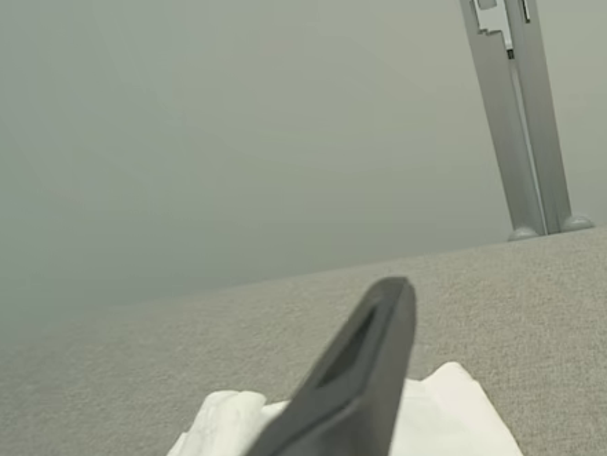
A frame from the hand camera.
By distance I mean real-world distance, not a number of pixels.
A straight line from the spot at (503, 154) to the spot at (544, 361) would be 45.7 centimetres long.
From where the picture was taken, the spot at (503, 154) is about 73.9 centimetres away.
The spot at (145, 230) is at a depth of 92.3 centimetres.
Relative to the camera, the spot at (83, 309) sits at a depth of 100.2 centimetres.
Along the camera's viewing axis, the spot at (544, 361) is 32.0 centimetres out.
